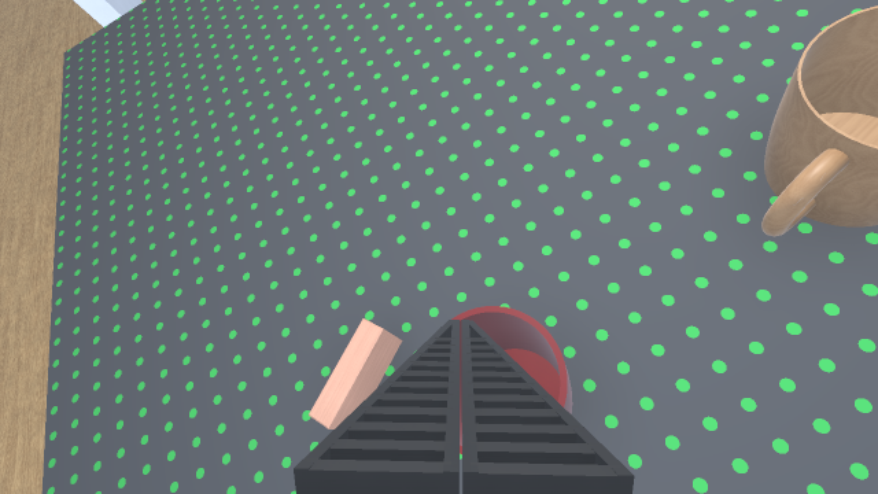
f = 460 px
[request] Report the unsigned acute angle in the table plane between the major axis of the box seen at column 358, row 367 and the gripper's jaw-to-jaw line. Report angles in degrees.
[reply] 62°
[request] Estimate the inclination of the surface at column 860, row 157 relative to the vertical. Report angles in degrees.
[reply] 0°
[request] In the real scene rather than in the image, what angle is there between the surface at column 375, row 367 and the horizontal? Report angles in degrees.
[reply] 90°
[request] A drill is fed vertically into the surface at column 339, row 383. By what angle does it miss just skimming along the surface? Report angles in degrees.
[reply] 90°
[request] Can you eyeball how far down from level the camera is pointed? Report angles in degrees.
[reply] 59°
